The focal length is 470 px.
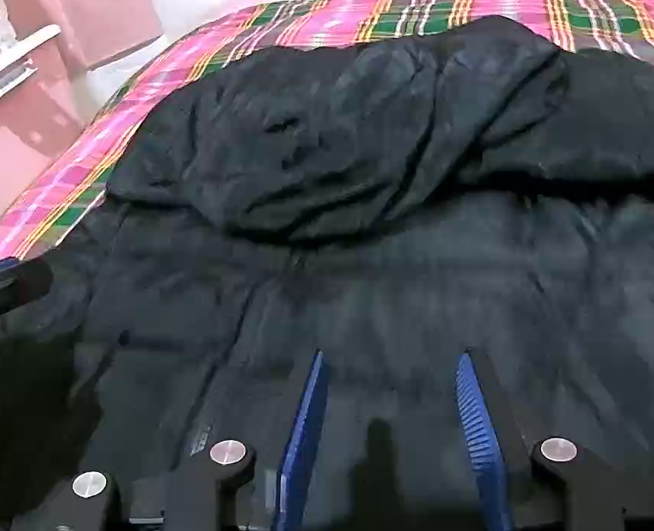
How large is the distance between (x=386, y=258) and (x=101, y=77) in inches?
49.47

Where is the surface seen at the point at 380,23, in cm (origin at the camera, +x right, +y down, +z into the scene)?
(7.0, -35.5, 62.3)

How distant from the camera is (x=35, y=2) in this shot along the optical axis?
96.1cm

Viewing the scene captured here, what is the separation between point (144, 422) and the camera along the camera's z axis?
0.205 m

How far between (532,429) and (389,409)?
0.327 ft

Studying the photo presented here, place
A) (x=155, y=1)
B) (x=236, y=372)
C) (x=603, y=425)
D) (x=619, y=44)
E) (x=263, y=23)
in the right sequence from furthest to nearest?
(x=155, y=1) → (x=263, y=23) → (x=619, y=44) → (x=236, y=372) → (x=603, y=425)

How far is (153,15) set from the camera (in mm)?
977

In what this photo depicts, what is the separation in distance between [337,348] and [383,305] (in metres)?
0.031

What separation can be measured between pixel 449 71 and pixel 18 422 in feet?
1.114

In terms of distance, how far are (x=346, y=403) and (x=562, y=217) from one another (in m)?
0.153

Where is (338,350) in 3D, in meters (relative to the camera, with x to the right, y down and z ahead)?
(0.005, 0.038, 0.206)

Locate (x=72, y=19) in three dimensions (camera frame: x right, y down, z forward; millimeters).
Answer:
(-745, -668, 1052)

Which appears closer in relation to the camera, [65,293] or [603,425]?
[603,425]

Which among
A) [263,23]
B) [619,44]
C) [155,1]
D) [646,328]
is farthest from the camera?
[155,1]

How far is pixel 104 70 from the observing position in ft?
3.748

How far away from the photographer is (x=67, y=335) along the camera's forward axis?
10.56 inches

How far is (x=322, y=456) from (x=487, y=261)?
0.404 feet

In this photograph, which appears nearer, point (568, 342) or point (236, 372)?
point (568, 342)

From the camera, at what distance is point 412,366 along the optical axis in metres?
0.189

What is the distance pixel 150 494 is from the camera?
7.4 centimetres

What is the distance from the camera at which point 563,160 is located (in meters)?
0.236

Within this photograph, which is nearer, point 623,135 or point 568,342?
point 568,342

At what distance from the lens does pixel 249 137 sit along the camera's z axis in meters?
0.298
